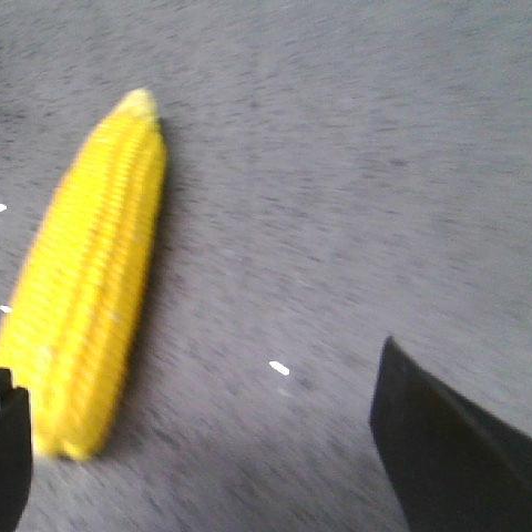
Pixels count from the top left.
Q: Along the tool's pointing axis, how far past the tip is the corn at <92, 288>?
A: ~9.2 cm
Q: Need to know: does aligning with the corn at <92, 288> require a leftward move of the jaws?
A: yep
